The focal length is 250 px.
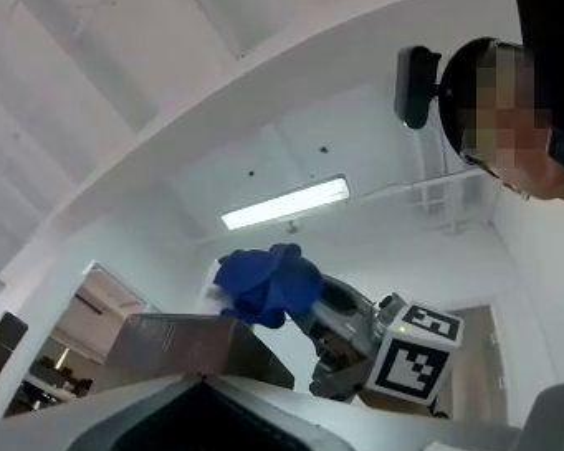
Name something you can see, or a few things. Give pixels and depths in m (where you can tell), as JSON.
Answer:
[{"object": "slab", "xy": [187, 344]}, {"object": "cloth", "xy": [268, 284], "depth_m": 0.258}]

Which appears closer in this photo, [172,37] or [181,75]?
[172,37]

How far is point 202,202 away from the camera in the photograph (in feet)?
11.04

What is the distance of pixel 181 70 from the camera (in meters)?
2.15

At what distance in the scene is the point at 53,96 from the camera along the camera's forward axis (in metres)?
2.07

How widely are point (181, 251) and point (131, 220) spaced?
0.93 meters

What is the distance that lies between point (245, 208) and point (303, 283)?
208.8cm

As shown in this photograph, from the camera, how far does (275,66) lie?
0.82 m

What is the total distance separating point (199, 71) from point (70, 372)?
5.68 m

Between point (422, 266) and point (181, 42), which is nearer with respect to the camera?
point (181, 42)

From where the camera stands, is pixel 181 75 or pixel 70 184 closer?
pixel 181 75

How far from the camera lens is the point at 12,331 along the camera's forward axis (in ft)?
2.21

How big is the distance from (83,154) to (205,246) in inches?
90.62

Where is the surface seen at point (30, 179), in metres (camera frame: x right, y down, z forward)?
(-3.994, -0.938, 2.756)

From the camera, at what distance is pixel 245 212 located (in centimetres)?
233.8

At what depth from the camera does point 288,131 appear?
260.0 centimetres

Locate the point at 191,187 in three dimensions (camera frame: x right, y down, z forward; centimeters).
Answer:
(-119.1, -53.7, 320.1)

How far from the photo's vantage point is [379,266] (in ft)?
8.62
